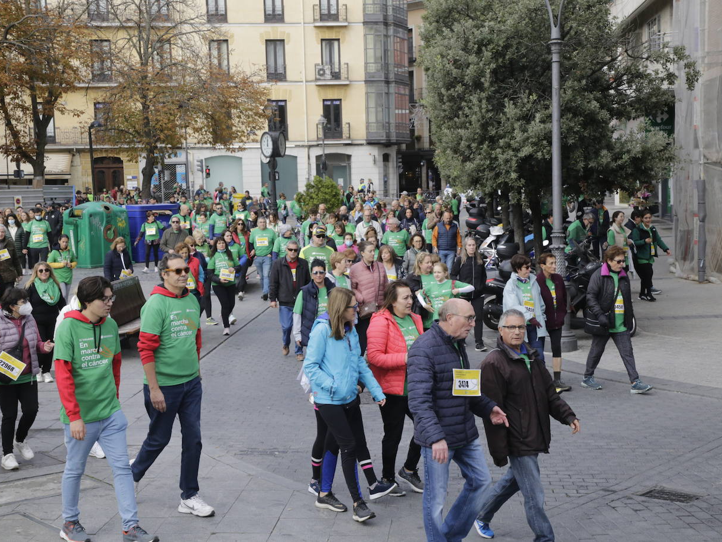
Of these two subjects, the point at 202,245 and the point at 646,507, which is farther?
the point at 202,245

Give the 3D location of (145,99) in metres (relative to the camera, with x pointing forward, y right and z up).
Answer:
(30.30, -7.37, 5.84)

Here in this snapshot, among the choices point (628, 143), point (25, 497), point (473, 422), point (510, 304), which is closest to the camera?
point (473, 422)

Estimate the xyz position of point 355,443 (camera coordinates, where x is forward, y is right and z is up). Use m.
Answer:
(6.14, -0.04, -1.19)

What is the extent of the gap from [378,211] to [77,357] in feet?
66.2

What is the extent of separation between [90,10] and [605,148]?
31.8 meters

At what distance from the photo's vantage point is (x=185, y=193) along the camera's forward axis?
4650cm

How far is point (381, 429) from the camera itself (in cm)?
857

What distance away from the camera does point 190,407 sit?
6.17m

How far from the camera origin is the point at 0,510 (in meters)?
6.22

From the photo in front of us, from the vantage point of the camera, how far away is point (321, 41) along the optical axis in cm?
5142

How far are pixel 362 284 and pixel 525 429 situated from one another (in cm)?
576

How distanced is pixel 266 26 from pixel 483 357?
42004mm

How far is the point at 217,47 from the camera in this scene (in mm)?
43176

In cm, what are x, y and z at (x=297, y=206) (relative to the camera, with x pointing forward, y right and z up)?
(2871, -204, 207)

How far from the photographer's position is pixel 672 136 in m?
17.1

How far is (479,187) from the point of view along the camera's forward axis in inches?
588

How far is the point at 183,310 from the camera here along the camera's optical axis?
613 cm

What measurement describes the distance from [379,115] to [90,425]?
48.2m

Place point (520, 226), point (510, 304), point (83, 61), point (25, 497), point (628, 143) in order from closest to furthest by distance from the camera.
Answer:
point (25, 497)
point (510, 304)
point (628, 143)
point (520, 226)
point (83, 61)

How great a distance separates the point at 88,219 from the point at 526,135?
45.3 feet

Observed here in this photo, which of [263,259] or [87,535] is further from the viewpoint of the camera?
[263,259]

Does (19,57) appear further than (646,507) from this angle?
Yes
